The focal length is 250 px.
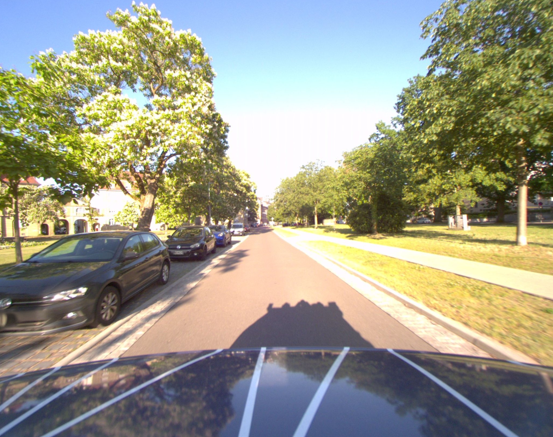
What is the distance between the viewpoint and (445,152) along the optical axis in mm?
10025

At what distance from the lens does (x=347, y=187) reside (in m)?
19.1

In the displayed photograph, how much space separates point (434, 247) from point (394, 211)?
8.93 metres

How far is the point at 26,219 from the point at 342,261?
2800 inches

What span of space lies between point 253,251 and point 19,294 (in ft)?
35.3

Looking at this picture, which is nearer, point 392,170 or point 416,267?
point 416,267

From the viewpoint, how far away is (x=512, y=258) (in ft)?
25.5

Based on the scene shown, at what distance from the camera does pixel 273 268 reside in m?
8.62

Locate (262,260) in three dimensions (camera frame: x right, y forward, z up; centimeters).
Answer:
(-64, 1044, -179)

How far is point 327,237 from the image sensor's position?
874 inches

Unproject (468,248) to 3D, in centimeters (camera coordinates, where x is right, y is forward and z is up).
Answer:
(746, 1000, -119)

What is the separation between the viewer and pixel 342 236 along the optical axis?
22.2m

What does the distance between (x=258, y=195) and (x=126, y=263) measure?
62.1 m

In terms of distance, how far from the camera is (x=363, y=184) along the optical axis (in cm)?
1672

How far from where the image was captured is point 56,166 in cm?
874

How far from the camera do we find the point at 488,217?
197 feet

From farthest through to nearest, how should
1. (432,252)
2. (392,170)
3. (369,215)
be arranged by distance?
(369,215), (392,170), (432,252)

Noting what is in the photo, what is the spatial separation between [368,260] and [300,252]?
4250mm

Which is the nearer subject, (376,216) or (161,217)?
(376,216)

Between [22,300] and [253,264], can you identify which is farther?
[253,264]

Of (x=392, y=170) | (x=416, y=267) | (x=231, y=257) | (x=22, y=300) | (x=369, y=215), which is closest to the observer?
(x=22, y=300)

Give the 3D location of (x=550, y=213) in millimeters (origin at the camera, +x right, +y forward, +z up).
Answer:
(53577, 51101, 900)

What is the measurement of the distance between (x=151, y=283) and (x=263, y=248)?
10.3 m
